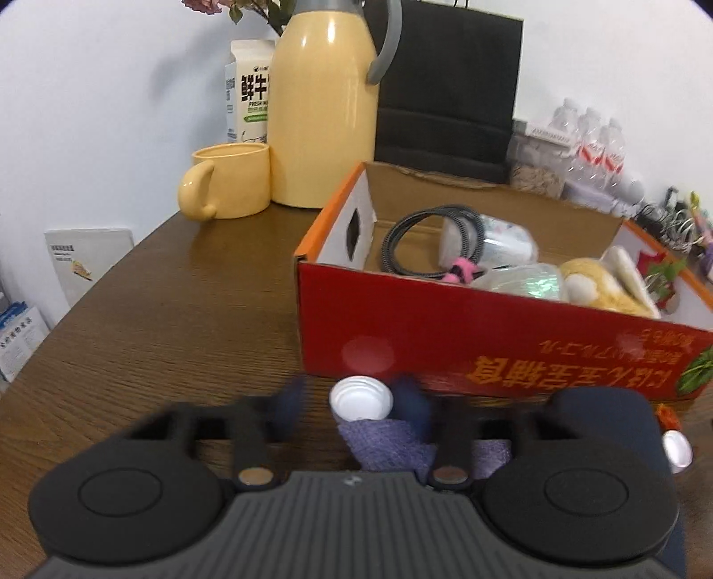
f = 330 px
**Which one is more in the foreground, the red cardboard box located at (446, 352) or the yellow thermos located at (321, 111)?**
the red cardboard box

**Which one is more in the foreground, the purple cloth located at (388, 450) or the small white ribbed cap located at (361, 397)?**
the purple cloth

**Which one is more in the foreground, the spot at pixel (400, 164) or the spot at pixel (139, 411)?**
the spot at pixel (139, 411)

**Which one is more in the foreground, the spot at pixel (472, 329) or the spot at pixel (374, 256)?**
the spot at pixel (472, 329)

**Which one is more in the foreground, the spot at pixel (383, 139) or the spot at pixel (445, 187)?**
the spot at pixel (445, 187)

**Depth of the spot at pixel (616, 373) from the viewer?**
0.148 metres

